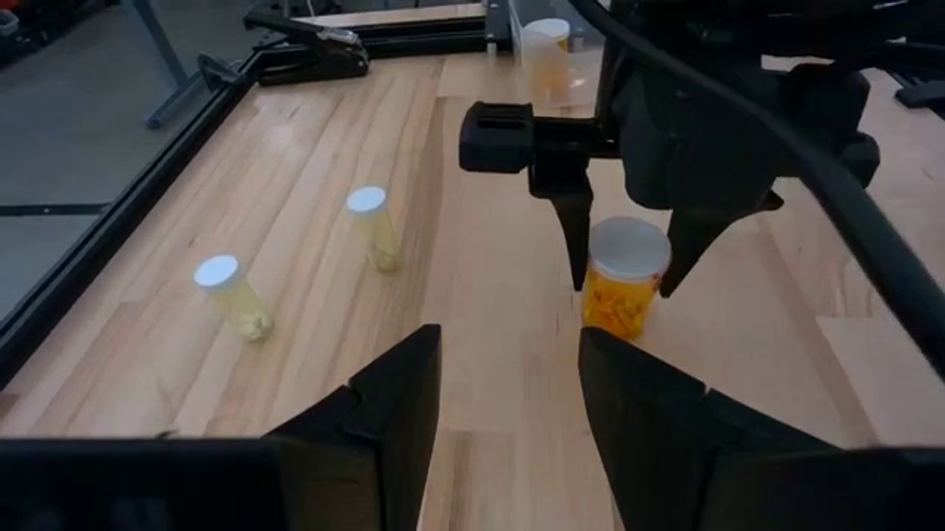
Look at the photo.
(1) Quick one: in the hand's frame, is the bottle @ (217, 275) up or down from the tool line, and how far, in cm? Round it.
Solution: 4 down
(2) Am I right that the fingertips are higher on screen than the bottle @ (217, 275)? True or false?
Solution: False
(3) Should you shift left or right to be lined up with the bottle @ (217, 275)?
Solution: left
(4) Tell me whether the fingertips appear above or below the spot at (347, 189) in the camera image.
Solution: Below
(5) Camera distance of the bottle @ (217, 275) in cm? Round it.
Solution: 28
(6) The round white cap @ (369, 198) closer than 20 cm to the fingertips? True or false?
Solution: False
